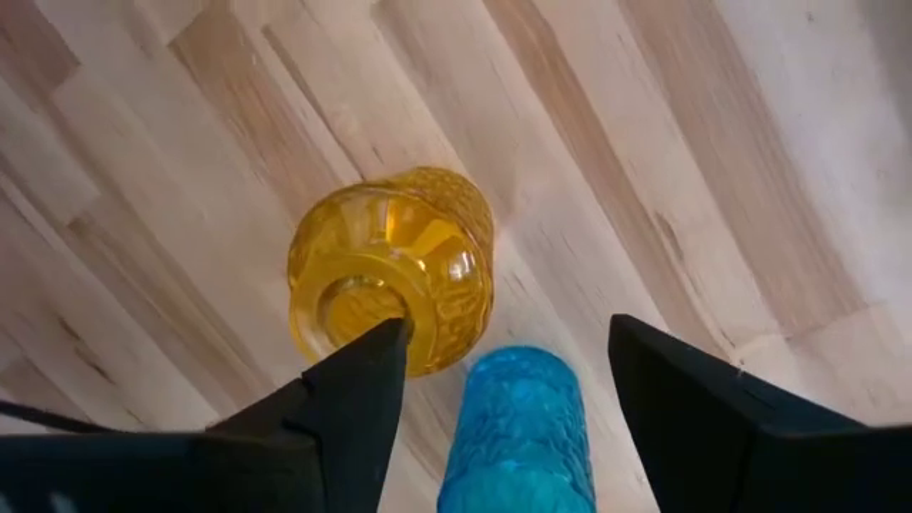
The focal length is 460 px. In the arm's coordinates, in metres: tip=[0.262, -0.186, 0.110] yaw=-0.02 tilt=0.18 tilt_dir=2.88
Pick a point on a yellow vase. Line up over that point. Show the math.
Yellow vase: pixel (392, 271)
Spot straight below the gripper: (531, 219)
Offset right in the picture: about -0.035 m
Offset up in the picture: about 0.006 m (measured in the arm's xy plane; from this camera angle, the point appears below the landing spot)
Picture right, in the arm's axes = (cos(yaw), sin(yaw)) = (cos(-0.02), sin(-0.02)) = (1.000, -0.020)
Picture up, in the arm's axes = (-sin(yaw), cos(yaw)) = (0.020, 1.000)
Move = offset right * picture right + offset up * picture up = -0.035 * (1.000, -0.020) + 0.006 * (0.020, 1.000) = (-0.035, 0.007) m
New position = tip + move = (0.262, -0.186) + (-0.035, 0.007) = (0.227, -0.179) m
Length of the move = sqrt((-0.035)^2 + 0.007^2) = 0.036 m
Lined up to begin with (within 0.02 m)? 0.036 >= 0.02, so no
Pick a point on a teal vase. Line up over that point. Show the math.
Teal vase: pixel (519, 426)
Spot straight below the gripper: (531, 219)
Offset right in the picture: about 0.001 m
Offset up in the picture: about -0.073 m
Picture right, in the arm's axes = (cos(yaw), sin(yaw)) = (cos(-0.02), sin(-0.02)) = (1.000, -0.020)
Picture up, in the arm's axes = (-sin(yaw), cos(yaw)) = (0.020, 1.000)
Move = offset right * picture right + offset up * picture up = 0.001 * (1.000, -0.020) + (-0.073) * (0.020, 1.000) = (0.000, -0.073) m
New position = tip + move = (0.262, -0.186) + (0.000, -0.073) = (0.262, -0.259) m
Length of the move = sqrt(0.000^2 + (-0.073)^2) = 0.073 m
Lined up to begin with (within 0.02 m)? 0.073 >= 0.02, so no
